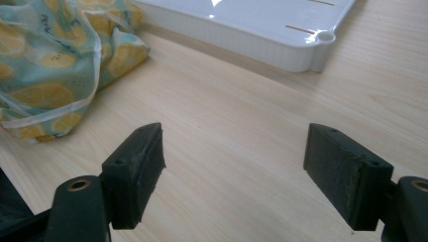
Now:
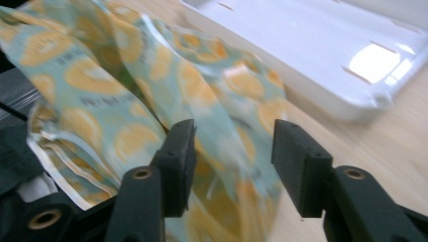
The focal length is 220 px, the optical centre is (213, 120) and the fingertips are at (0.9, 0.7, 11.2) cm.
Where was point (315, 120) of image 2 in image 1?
[268, 78]
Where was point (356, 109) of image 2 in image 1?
[306, 53]
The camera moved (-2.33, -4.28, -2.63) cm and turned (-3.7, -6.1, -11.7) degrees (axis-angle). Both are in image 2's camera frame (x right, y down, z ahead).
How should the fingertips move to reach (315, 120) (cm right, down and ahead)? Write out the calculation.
Match in image 1: (268, 78)
Lens distortion: small
Corrected for the turn = (268, 78) rotated by (3.7, 6.1, 11.7) degrees = (304, 77)
Shift in y = 77 − 120 = -43 px
Pixels from centre = 77 − 120 = -43 px
Depth = (focal length × move down − pixels from centre × move ahead) / shift = (220 × (-4.28) − (-43) × (-2.63)) / (-43) = (-941.6 − 113.09) / (-43) = -1054.69 / (-43) = 24.5 cm
Right of the camera = (x − centre x) × depth / focal length = (315 − 213) × 24.5 / 220 = 11.4 cm
Down from the camera = (y − centre y) × depth / focal length = (120 − 120) × 24.5 / 220 = 0.0 cm
From the fingertips = (right, down, depth) − fingertips = (11.4, 0.0, 24.5) − (0.9, 0.7, 11.2) = (10.5, -0.7, 13.3) cm
Would closing now pinch that exact spot? no
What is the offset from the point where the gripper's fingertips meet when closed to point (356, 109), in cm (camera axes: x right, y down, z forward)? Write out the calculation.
Match in image 1: (306, 53)
Lens distortion: small
Corrected for the turn = (306, 53) rotated by (3.7, 6.1, 11.7) degrees = (352, 57)
Shift in y = 57 − 109 = -52 px
Pixels from centre = 57 − 120 = -63 px
Depth = (focal length × move down − pixels from centre × move ahead) / shift = (220 × (-4.28) − (-63) × (-2.63)) / (-52) = (-941.6 − 165.69) / (-52) = -1107.29 / (-52) = 21.3 cm
Right of the camera ≈ 14.0 cm
Down from the camera ≈ -1.1 cm
From the fingertips = (right, down, depth) − fingertips = (14.0, -1.1, 21.3) − (0.9, 0.7, 11.2) = (13.1, -1.8, 10.1) cm
Would closing now pinch that exact spot? no
